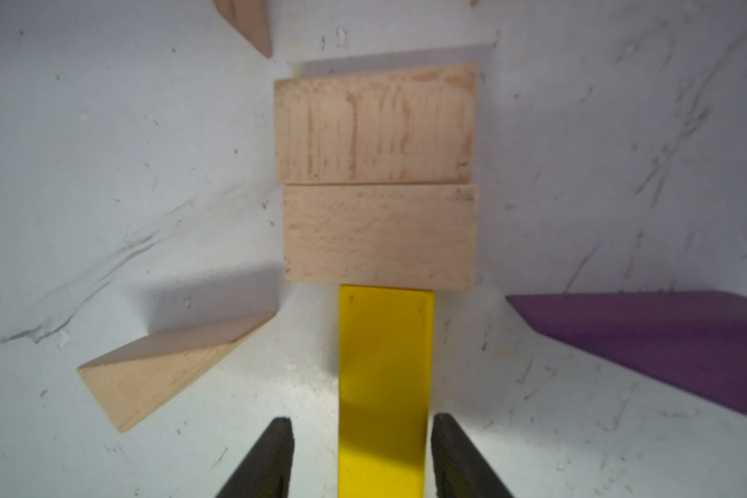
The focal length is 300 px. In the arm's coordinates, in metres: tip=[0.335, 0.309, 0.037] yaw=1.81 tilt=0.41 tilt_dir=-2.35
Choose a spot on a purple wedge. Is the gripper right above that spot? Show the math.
Purple wedge: pixel (678, 342)
Spot straight below the gripper: (365, 421)
Gap right in the image ≈ 0.074 m
Gap up in the image ≈ 0.038 m
Image right, in the arm's axes = (cos(yaw), sin(yaw)) = (cos(1.81), sin(1.81)) = (-0.237, 0.972)
Image up, in the arm's axes = (-sin(yaw), cos(yaw)) = (-0.972, -0.237)
Move = gap right × image right + gap up × image up = 0.074 × (-0.237, 0.972) + 0.038 × (-0.972, -0.237) = (-0.054, 0.063) m
Goal = tip + move = (0.335, 0.309) + (-0.054, 0.063) = (0.281, 0.372) m
Length of the move = √((-0.054)² + 0.063²) = 0.083 m
Lined up (within 0.02 m)? 0.083 ≥ 0.02, so no
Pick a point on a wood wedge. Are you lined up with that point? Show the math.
Wood wedge: pixel (168, 366)
Spot straight below the gripper: (365, 421)
Gap right in the image ≈ -0.062 m
Gap up in the image ≈ 0.019 m
Image right, in the arm's axes = (cos(yaw), sin(yaw)) = (cos(1.81), sin(1.81)) = (-0.237, 0.972)
Image up, in the arm's axes = (-sin(yaw), cos(yaw)) = (-0.972, -0.237)
Move = gap right × image right + gap up × image up = -0.062 × (-0.237, 0.972) + 0.019 × (-0.972, -0.237) = (-0.004, -0.065) m
Goal = tip + move = (0.335, 0.309) + (-0.004, -0.065) = (0.331, 0.244) m
Length of the move = √((-0.004)² + (-0.065)²) = 0.065 m
Lined up (within 0.02 m)? 0.065 ≥ 0.02, so no
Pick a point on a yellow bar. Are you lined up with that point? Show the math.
Yellow bar: pixel (383, 370)
Spot straight below the gripper: (365, 421)
Gap right in the image ≈ 0.006 m
Gap up in the image ≈ 0.018 m
Image right, in the arm's axes = (cos(yaw), sin(yaw)) = (cos(1.81), sin(1.81)) = (-0.237, 0.972)
Image up, in the arm's axes = (-sin(yaw), cos(yaw)) = (-0.972, -0.237)
Move = gap right × image right + gap up × image up = 0.006 × (-0.237, 0.972) + 0.018 × (-0.972, -0.237) = (-0.019, 0.002) m
Goal = tip + move = (0.335, 0.309) + (-0.019, 0.002) = (0.316, 0.311) m
Length of the move = √((-0.019)² + 0.002²) = 0.019 m
Lined up (within 0.02 m)? 0.019 < 0.02, so yes
